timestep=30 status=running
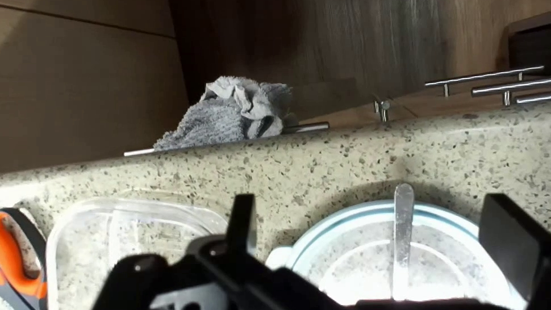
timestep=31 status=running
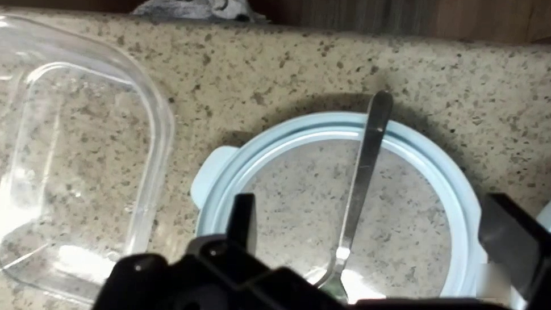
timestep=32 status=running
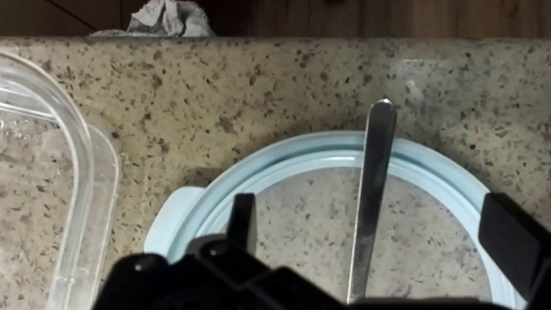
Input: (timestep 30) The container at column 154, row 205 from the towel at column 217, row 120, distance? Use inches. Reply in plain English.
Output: Going straight from the container at column 154, row 205 to the towel at column 217, row 120 covers 4.0 in.
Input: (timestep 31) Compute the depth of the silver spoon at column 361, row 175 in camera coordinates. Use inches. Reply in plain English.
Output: The camera is separated from the silver spoon at column 361, row 175 by 10.1 in.
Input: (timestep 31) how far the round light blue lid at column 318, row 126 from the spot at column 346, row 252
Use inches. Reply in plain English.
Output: The 3D distance between the round light blue lid at column 318, row 126 and the spot at column 346, row 252 comes to 3.3 in.
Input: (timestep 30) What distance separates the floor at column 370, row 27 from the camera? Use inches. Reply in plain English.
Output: Looking through the camera, the floor at column 370, row 27 is about 42.3 in away.
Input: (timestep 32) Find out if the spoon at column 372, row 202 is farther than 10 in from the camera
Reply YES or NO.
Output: NO.
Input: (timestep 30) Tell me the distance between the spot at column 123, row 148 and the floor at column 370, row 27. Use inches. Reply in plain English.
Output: The real-world distance between the spot at column 123, row 148 and the floor at column 370, row 27 is approximately 26.8 in.
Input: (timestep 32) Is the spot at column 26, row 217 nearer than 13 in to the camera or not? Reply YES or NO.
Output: YES.
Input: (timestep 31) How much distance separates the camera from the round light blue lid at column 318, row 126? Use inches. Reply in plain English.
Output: Relative to the camera, the round light blue lid at column 318, row 126 sits at a depth of 10.3 in.
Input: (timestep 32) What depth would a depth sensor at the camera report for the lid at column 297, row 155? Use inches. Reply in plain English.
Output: Seen from the camera, the lid at column 297, row 155 lies at a depth of 8.0 in.
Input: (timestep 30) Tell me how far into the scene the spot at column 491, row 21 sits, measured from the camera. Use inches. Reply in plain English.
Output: The scene depth at the spot at column 491, row 21 is 40.4 in.
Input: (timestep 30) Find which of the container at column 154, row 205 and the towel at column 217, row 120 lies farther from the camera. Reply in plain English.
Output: Of the pair the container at column 154, row 205 and the towel at column 217, row 120, the one farther out is the towel.
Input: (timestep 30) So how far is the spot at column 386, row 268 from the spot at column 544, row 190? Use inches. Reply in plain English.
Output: Taking depth into account, the spot at column 386, row 268 and the spot at column 544, row 190 are 4.7 in apart.
